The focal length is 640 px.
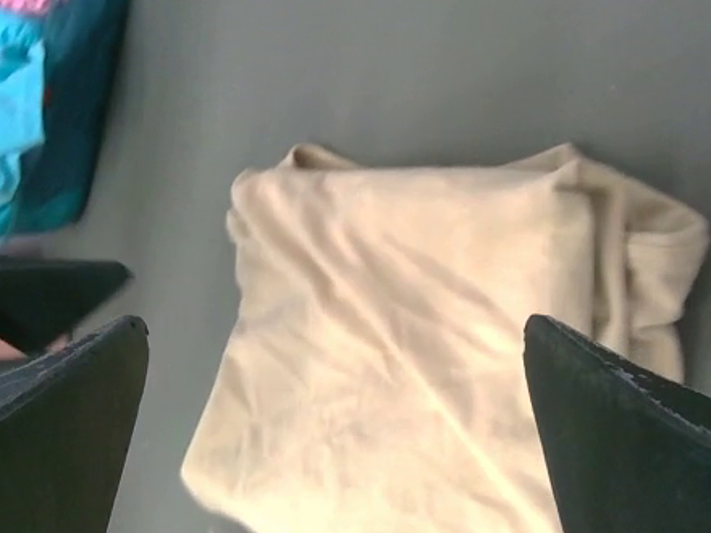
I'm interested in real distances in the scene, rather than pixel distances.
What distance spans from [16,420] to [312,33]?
0.336 m

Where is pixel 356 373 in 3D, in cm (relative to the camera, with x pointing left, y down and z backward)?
(0.0, 5.0, -30.1)

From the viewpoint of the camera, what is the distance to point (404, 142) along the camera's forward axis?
324mm

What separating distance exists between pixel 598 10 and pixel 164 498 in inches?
17.50

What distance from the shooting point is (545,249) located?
0.772 ft

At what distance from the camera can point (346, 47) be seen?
0.359 metres

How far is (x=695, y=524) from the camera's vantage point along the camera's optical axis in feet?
0.263

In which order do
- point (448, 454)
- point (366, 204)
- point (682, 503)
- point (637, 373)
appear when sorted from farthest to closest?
point (366, 204)
point (448, 454)
point (637, 373)
point (682, 503)

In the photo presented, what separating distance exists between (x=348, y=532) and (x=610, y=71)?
0.228m

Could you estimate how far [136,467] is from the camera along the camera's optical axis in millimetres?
527

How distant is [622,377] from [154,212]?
47.2cm

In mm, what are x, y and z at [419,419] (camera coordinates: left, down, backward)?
(-27, 64, -269)

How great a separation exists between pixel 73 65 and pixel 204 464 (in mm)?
388

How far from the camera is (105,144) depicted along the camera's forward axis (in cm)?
60.1

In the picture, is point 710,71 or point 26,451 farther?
point 710,71

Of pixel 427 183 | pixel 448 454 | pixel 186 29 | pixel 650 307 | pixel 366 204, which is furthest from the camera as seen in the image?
pixel 186 29

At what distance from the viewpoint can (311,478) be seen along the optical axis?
12.43 inches

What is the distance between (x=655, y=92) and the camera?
23.4 centimetres

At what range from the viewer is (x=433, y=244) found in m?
0.275

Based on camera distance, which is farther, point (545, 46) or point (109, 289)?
point (109, 289)

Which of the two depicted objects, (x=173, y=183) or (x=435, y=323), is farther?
(x=173, y=183)

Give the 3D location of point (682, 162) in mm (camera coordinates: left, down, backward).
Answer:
(-118, -38, -227)

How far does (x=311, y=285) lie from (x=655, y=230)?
0.161m
